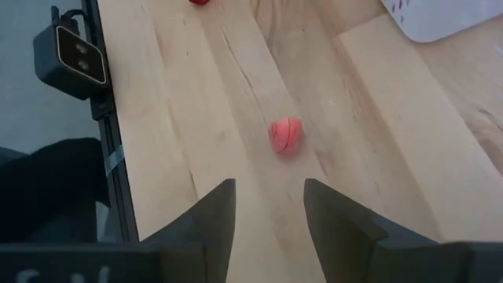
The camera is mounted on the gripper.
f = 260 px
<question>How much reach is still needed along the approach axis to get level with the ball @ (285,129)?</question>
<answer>0.072m</answer>
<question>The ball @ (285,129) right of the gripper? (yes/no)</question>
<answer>yes</answer>
